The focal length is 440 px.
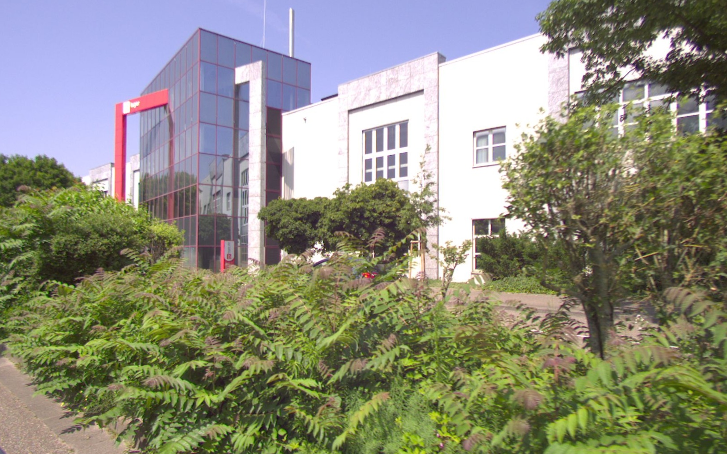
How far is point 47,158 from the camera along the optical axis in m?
50.6

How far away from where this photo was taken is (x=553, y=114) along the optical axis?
2.89m

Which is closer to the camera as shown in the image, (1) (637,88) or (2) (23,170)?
(1) (637,88)

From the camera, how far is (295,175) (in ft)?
119

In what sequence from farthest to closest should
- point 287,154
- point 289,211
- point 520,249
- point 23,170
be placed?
point 23,170
point 287,154
point 289,211
point 520,249

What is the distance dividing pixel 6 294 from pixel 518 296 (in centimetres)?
748

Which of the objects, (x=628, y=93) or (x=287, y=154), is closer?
(x=628, y=93)

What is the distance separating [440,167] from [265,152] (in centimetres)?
1578

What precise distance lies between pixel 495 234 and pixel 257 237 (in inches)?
742

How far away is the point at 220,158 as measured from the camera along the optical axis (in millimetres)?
34128

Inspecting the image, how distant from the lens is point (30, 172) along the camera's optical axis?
48463 mm

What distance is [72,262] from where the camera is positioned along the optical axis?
6741 mm

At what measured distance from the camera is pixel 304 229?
25807mm

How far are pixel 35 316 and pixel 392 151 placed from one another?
83.2 feet

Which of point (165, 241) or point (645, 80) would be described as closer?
point (645, 80)

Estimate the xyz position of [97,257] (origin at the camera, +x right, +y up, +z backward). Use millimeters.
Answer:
(-4242, -466, -6971)

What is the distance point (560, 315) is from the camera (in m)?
11.9

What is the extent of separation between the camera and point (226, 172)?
34301mm

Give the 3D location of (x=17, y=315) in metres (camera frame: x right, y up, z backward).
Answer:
(-4.95, -1.24, -6.20)

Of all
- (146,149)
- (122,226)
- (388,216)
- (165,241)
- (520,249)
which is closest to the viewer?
(122,226)

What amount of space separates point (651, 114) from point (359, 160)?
29.3 meters

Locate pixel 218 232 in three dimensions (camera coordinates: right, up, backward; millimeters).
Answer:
(-11116, -421, -33827)

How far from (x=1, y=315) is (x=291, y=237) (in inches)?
750
